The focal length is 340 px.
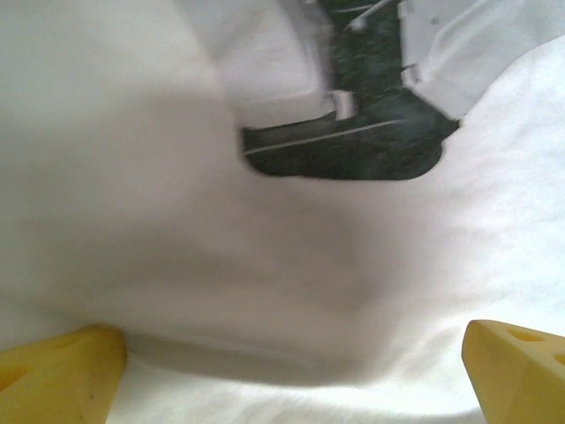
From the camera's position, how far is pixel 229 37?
0.335 ft

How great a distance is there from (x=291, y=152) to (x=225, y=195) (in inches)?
0.98

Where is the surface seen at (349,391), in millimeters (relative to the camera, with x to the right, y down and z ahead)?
(22, 61, 117)

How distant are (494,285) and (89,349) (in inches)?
5.44

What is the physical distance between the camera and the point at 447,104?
124 millimetres

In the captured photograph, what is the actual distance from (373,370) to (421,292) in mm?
32

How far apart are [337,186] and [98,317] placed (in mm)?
82

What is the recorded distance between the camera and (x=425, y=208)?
0.123m

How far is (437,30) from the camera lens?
121 millimetres

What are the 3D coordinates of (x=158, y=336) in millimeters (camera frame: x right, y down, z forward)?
(-37, 36, 101)

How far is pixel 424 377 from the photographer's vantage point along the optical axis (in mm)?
125

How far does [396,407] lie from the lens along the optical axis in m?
0.122

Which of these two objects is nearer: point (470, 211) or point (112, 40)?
point (112, 40)

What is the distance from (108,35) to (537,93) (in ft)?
0.504

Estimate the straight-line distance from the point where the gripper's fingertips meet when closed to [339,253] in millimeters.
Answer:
34

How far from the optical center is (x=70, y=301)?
9.4 cm

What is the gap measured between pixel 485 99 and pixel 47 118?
5.70 inches

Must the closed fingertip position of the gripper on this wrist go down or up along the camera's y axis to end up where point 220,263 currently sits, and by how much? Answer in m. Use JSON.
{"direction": "up", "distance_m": 0.019}

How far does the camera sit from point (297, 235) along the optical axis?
0.111 meters

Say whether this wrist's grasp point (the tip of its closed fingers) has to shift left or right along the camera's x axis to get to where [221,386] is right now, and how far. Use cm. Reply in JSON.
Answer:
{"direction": "left", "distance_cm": 2.2}

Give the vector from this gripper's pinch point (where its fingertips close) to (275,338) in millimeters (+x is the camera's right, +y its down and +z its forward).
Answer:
(-5, 6, 16)

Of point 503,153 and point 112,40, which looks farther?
point 503,153

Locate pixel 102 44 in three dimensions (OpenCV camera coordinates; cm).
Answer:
(-5.0, -4.6, 9.3)

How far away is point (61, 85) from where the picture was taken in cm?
9.1
